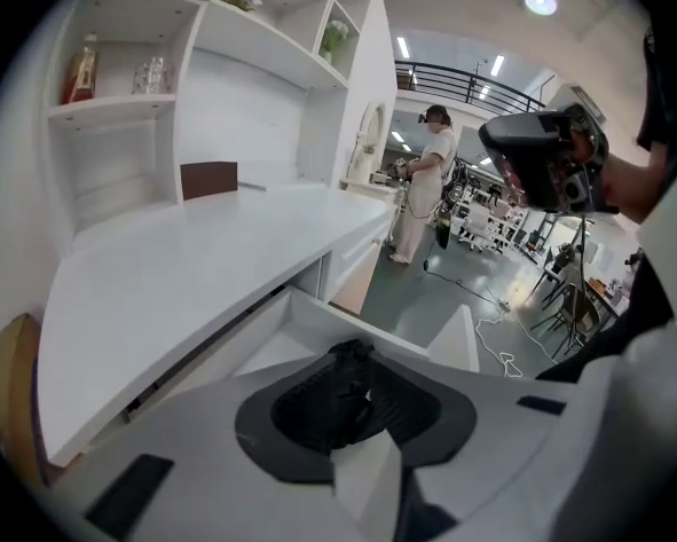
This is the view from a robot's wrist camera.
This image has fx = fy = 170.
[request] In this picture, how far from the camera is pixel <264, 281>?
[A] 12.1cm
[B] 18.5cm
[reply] B
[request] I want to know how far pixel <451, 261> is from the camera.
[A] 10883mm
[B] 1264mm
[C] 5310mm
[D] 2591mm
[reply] D
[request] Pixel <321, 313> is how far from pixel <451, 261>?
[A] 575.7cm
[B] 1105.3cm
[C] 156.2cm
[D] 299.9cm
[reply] D
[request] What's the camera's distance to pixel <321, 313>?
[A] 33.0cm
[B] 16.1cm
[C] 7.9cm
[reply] A
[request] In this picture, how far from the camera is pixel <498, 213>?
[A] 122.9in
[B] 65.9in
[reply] A
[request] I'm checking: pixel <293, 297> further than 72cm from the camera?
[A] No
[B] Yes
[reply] A
